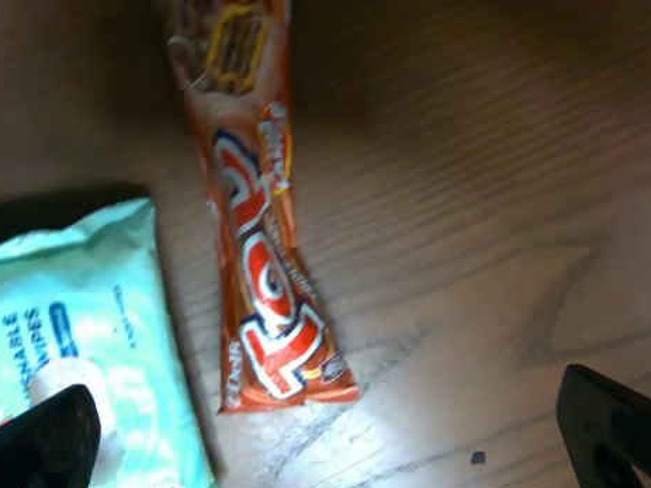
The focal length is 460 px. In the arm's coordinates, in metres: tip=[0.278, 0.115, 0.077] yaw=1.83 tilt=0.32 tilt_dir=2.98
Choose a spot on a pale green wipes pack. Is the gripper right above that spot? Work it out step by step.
Pale green wipes pack: at (66, 352)
Going straight down, the gripper lands at: (292, 334)
Error right in the picture ~ -0.070 m
Error up in the picture ~ -0.004 m
Picture right, in the arm's axes = (cos(yaw), sin(yaw)) = (cos(1.83), sin(1.83)) = (-0.256, 0.967)
Picture up, in the arm's axes = (-sin(yaw), cos(yaw)) = (-0.967, -0.256)
Move = error right * picture right + error up * picture up = -0.070 * (-0.256, 0.967) + (-0.004) * (-0.967, -0.256) = (0.022, -0.067) m
New position = tip + move = (0.278, 0.115) + (0.022, -0.067) = (0.300, 0.048) m
Distance to move = sqrt(0.022**2 + (-0.067)**2) = 0.071 m
Lined up (within 0.02 m)? 0.071 >= 0.02, so no
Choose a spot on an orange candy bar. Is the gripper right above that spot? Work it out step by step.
Orange candy bar: at (270, 281)
Going straight down, the gripper lands at: (292, 334)
Error right in the picture ~ -0.007 m
Error up in the picture ~ 0.017 m
Picture right, in the arm's axes = (cos(yaw), sin(yaw)) = (cos(1.83), sin(1.83)) = (-0.256, 0.967)
Picture up, in the arm's axes = (-sin(yaw), cos(yaw)) = (-0.967, -0.256)
Move = error right * picture right + error up * picture up = -0.007 * (-0.256, 0.967) + 0.017 * (-0.967, -0.256) = (-0.015, -0.011) m
New position = tip + move = (0.278, 0.115) + (-0.015, -0.011) = (0.263, 0.104) m
Distance to move = sqrt((-0.015)**2 + (-0.011)**2) = 0.019 m
Lined up (within 0.02 m)? 0.019 < 0.02, so yes
